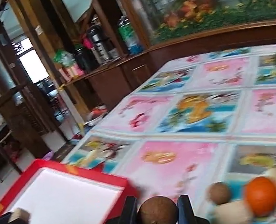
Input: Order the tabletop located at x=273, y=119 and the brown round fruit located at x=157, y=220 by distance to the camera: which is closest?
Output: the brown round fruit
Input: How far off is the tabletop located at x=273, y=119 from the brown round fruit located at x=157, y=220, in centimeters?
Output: about 22.2 centimeters
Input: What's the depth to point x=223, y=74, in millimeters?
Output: about 423 millimeters
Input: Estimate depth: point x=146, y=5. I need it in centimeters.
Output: about 135.6 centimeters
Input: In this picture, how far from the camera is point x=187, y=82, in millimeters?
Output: about 468 millimeters
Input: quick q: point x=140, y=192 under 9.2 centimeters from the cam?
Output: no
